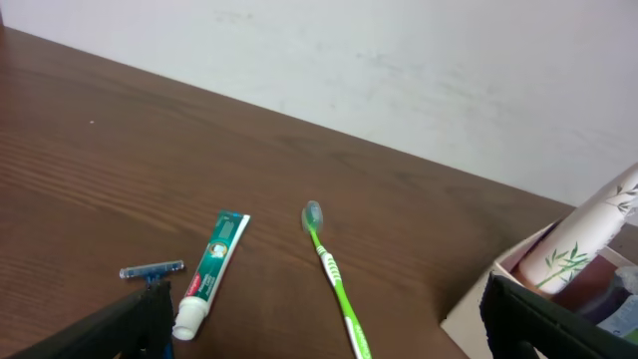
Of the spot at pixel (370, 282) and the spot at pixel (125, 237), which has the smaller depth? the spot at pixel (125, 237)
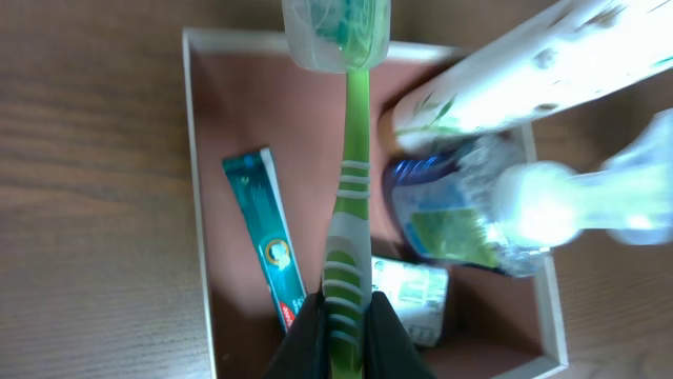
Of the spot at pixel (233, 53) and the spot at pixel (392, 118), which has the smaller depth? the spot at pixel (233, 53)
